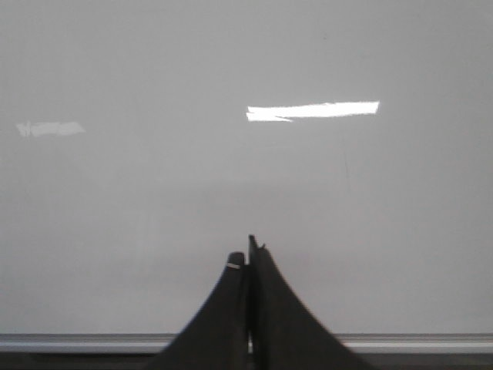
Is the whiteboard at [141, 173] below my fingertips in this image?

No.

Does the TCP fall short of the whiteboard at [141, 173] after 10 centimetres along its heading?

yes

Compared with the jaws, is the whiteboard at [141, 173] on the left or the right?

For the whiteboard at [141, 173], it's left.

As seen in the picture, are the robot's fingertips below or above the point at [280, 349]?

The robot's fingertips appear above the point at [280, 349] in the picture.

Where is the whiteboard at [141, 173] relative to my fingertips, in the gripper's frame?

It's 10.1 centimetres to the left, 5.3 centimetres down and 23.7 centimetres forward.

